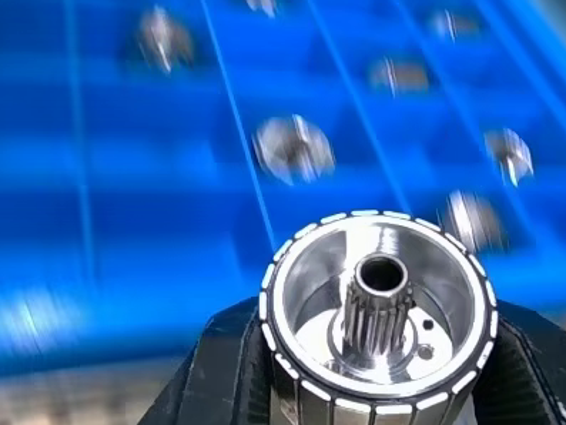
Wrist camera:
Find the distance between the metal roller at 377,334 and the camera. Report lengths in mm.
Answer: 81 mm.
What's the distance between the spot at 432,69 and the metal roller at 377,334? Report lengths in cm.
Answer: 23.2 cm.
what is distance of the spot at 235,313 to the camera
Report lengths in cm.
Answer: 8.7 cm.
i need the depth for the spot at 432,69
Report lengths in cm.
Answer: 28.6 cm.
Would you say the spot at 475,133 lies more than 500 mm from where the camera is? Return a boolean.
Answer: False
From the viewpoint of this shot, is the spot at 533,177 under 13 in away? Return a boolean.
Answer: True
